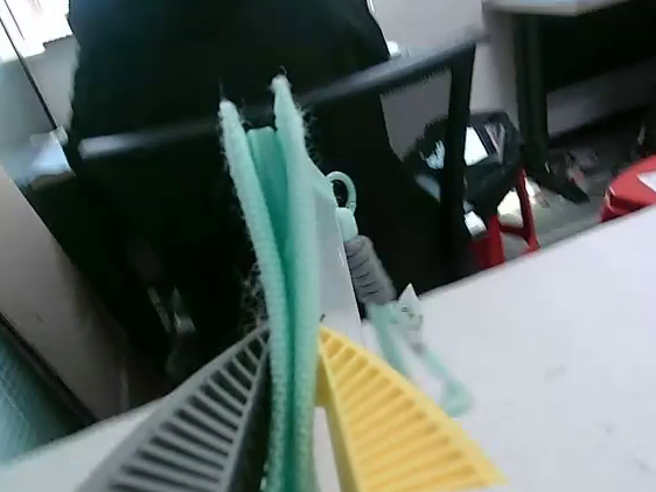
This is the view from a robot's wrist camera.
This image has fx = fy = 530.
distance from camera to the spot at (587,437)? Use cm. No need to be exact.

Around 33 cm.

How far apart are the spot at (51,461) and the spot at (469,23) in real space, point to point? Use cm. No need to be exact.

I'd say 190 cm.

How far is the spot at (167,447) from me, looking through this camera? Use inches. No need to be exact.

Estimated at 3 in.

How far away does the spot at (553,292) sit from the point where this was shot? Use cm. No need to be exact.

It's roughly 46 cm from the lens.

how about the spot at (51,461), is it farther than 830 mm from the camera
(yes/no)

no

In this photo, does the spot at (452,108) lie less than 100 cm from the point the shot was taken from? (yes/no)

yes

